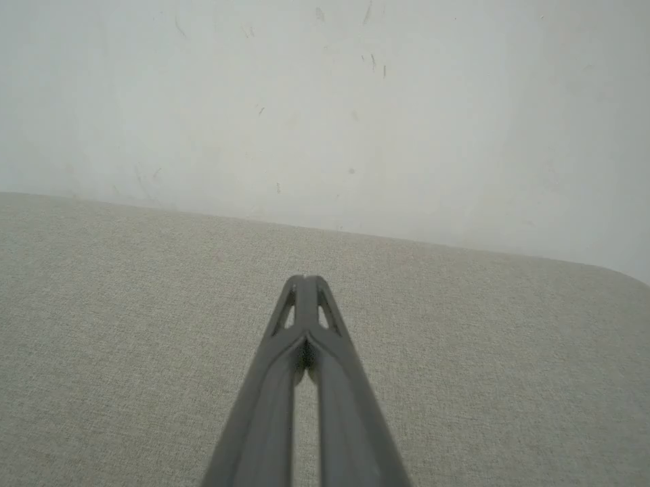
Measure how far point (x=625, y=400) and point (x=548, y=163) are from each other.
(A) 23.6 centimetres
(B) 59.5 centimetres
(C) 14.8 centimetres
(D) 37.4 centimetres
(D)

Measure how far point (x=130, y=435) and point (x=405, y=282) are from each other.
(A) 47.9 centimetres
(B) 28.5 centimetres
(B)

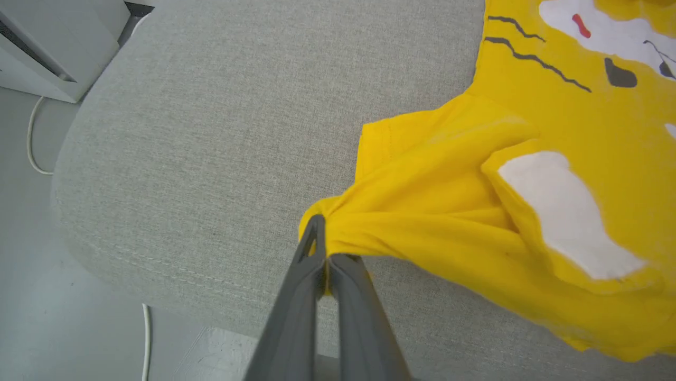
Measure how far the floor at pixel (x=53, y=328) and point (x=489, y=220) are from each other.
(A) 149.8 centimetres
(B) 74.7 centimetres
(B)

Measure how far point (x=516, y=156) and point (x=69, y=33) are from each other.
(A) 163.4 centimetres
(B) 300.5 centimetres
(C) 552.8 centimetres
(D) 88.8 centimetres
(D)

